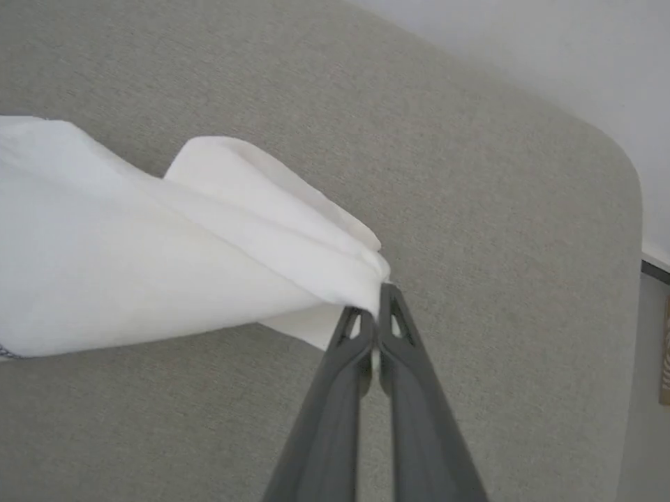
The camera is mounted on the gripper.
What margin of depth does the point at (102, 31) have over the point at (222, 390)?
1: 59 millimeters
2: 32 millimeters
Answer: 1
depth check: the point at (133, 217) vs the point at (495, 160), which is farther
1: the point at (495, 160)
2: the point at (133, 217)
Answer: 1
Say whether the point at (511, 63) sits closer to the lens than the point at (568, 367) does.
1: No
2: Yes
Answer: 1
